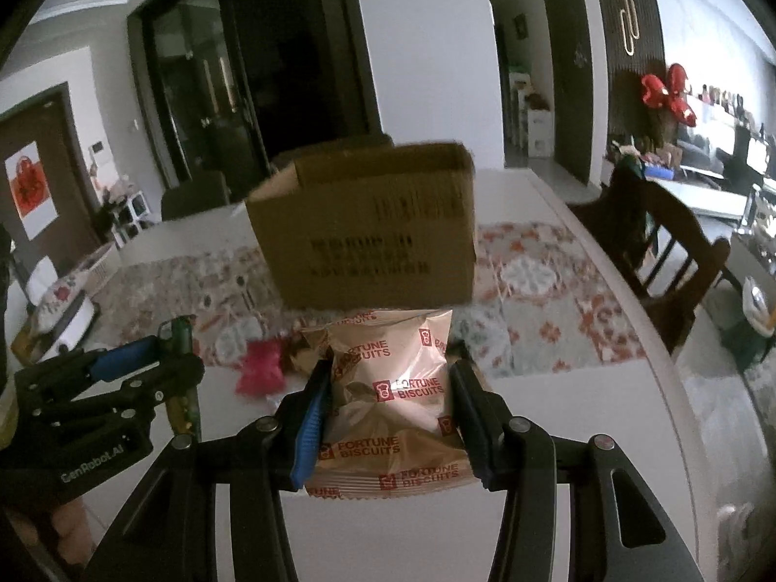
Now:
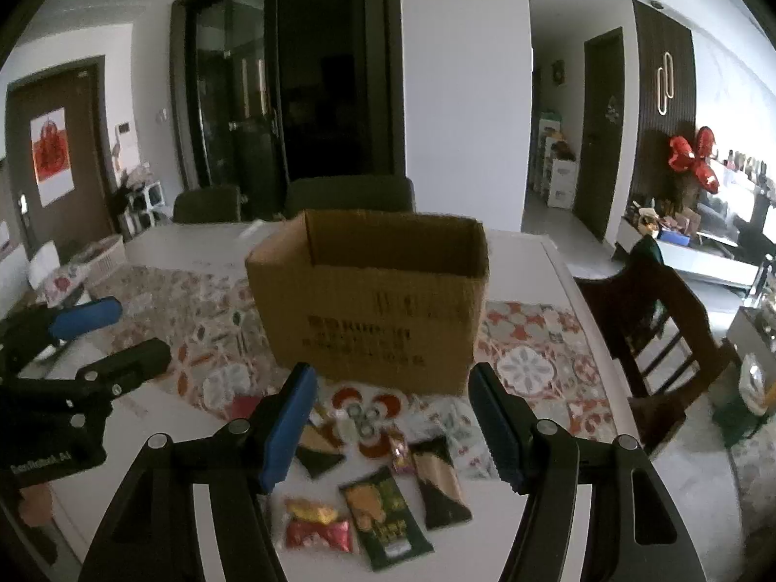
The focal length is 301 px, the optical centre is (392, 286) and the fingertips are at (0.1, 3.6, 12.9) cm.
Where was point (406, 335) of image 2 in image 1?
[408, 241]
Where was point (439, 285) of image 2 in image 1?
[430, 179]
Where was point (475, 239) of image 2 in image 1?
[458, 154]
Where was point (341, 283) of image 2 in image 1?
[340, 198]
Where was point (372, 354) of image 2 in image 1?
[378, 270]
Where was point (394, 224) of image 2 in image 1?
[378, 156]
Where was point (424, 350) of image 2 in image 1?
[427, 254]
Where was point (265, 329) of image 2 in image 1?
[271, 275]
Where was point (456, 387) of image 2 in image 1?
[465, 291]
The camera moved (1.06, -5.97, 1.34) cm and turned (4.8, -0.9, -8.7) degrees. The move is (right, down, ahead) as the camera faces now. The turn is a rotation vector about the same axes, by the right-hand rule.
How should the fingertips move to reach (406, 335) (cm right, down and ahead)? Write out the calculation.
Match in image 1: (408, 241)
Lens distortion: small
With the camera's turn undone = (408, 241) rotated by (-4.8, 0.9, 8.7) degrees = (417, 270)
Disparity in y = 270 − 335 = -65 px
Pixels from centre = 270 − 286 = -16 px
Depth = (focal length × move down − pixels from centre × move ahead) / disparity = (301 × (-5.97) − (-16) × 1.34) / (-65) = (-1796.97 − (-21.44)) / (-65) = -1775.53 / (-65) = 27.3 cm
Right of the camera = (x − centre x) × depth / focal length = (406 − 392) × 27.3 / 301 = 1.3 cm
Down from the camera = (y − centre y) × depth / focal length = (335 − 286) × 27.3 / 301 = 4.4 cm
Offset = (right, down, depth) − fingertips = (1.3, 4.4, 27.3) − (0.1, 3.6, 12.9) = (1.2, 0.8, 14.4) cm
If I closed now, would that point be between the fingertips? no
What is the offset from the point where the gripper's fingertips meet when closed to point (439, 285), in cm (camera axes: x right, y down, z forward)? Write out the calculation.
Match in image 1: (430, 179)
Lens distortion: small
With the camera's turn undone = (430, 179) rotated by (-4.8, 0.9, 8.7) degrees = (447, 213)
Disparity in y = 213 − 285 = -72 px
Pixels from centre = 213 − 286 = -73 px
Depth = (focal length × move down − pixels from centre × move ahead) / disparity = (301 × (-5.97) − (-73) × 1.34) / (-72) = (-1796.97 − (-97.82)) / (-72) = -1699.15 / (-72) = 23.6 cm
Right of the camera = (x − centre x) × depth / focal length = (439 − 392) × 23.6 / 301 = 3.7 cm
Down from the camera = (y − centre y) × depth / focal length = (285 − 286) × 23.6 / 301 = -0.1 cm
Offset = (right, down, depth) − fingertips = (3.7, -0.1, 23.6) − (0.1, 3.6, 12.9) = (3.6, -3.7, 10.7) cm
If I closed now, would that point be between the fingertips? no
